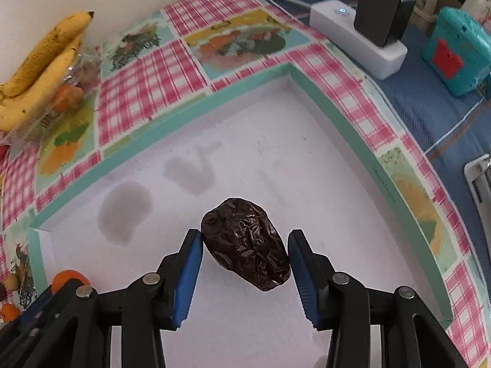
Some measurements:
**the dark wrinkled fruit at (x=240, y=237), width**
3.4 centimetres.

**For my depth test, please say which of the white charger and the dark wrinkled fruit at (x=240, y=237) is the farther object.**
The white charger.

